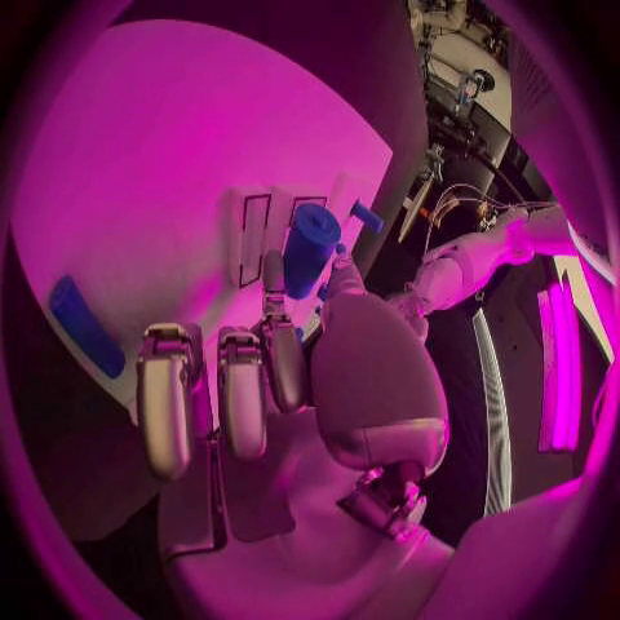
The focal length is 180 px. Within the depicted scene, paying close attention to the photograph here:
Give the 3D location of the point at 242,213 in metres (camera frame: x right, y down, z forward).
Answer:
(-0.036, -0.043, 0.088)

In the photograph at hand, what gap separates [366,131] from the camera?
14.5 cm

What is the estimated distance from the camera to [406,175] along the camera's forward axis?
15.22 inches

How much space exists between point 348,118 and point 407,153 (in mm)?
301

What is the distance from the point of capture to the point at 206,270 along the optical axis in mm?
102

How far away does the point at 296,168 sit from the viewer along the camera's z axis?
0.370ft

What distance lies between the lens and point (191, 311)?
109 mm

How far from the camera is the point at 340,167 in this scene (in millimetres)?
150

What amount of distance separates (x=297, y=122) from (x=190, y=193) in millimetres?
76

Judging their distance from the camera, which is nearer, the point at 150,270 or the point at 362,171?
the point at 150,270

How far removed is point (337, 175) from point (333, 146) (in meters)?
0.03

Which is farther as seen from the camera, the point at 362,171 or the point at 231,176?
the point at 362,171

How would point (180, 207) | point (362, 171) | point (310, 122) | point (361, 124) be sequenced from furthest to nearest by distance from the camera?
point (362, 171), point (361, 124), point (310, 122), point (180, 207)

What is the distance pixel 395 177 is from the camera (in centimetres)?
32.5

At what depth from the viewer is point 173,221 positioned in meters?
0.07

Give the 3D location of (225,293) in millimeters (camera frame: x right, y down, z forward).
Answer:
(-64, -10, 129)

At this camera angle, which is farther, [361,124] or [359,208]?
[359,208]

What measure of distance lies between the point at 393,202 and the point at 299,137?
442mm

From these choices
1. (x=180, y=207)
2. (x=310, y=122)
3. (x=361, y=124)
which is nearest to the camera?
(x=180, y=207)

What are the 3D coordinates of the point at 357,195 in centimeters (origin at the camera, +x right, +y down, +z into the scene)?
(7.0, -12.4, 21.3)

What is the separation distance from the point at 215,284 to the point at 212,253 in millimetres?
22

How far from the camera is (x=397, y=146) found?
9.17 inches

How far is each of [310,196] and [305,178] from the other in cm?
2.4
